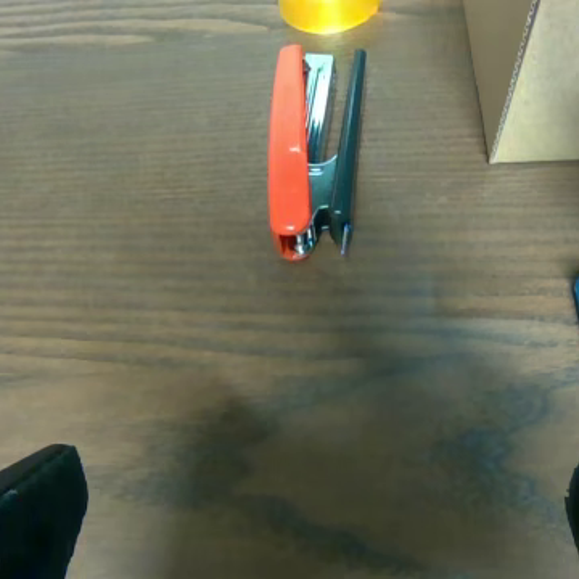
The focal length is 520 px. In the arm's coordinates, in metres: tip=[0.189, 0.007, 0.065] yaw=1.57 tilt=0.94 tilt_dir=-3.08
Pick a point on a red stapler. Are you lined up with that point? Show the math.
Red stapler: at (309, 179)
Where the gripper would land if lowered vertically: (338, 511)
Gap right in the picture ≈ -0.010 m
Gap up in the picture ≈ 0.116 m
Picture right, in the arm's axes = (cos(yaw), sin(yaw)) = (cos(1.57), sin(1.57)) = (0.001, 1.000)
Picture up, in the arm's axes = (-sin(yaw), cos(yaw)) = (-1.000, 0.001)
Move = gap right × picture right + gap up × picture up = -0.010 × (0.001, 1.000) + 0.116 × (-1.000, 0.001) = (-0.116, -0.010) m
Goal = tip + move = (0.189, 0.007) + (-0.116, -0.010) = (0.073, -0.003) m
Distance to move = √((-0.116)² + (-0.010)²) = 0.116 m
Lined up (within 0.02 m)? 0.116 ≥ 0.02, so no
